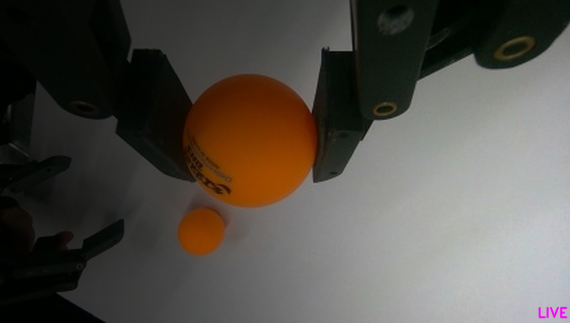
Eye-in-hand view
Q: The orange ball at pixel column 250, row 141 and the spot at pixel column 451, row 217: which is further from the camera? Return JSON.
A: {"answer": "spot at pixel column 451, row 217"}
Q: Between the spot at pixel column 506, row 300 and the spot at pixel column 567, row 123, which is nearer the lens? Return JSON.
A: {"answer": "spot at pixel column 567, row 123"}
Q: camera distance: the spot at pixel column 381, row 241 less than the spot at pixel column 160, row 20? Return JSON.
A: {"answer": false}
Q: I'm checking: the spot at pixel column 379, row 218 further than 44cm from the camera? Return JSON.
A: {"answer": false}
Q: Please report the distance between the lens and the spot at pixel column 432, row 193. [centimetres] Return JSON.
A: {"answer_cm": 21.3}
